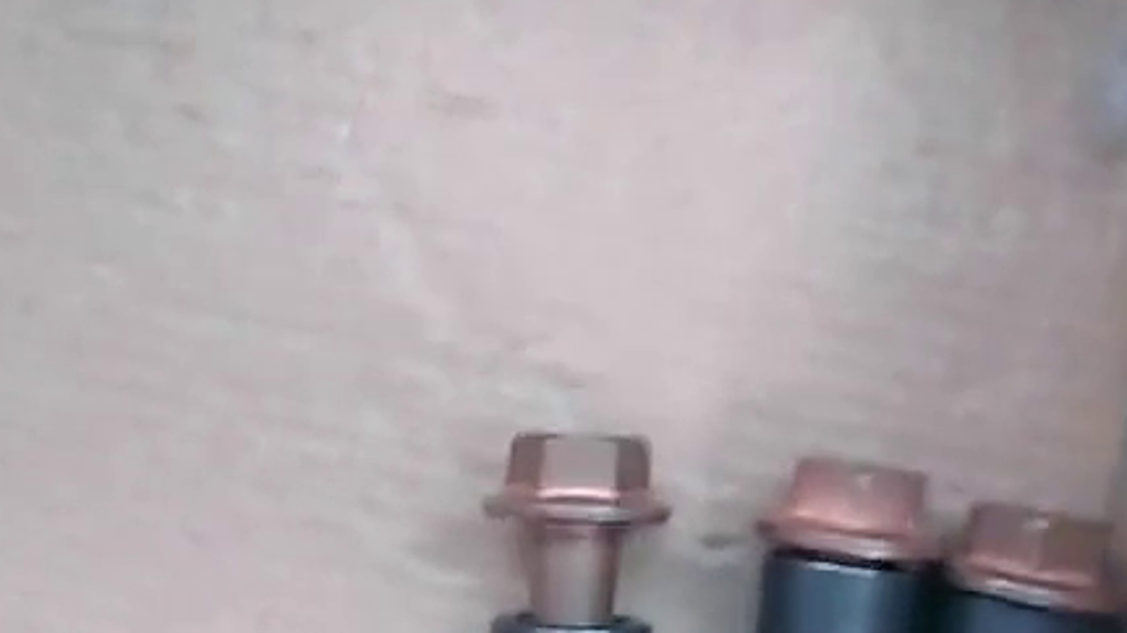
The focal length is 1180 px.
What is the depth value of the copper bolt located at 858,511, in mm? Just the number.
=> 133
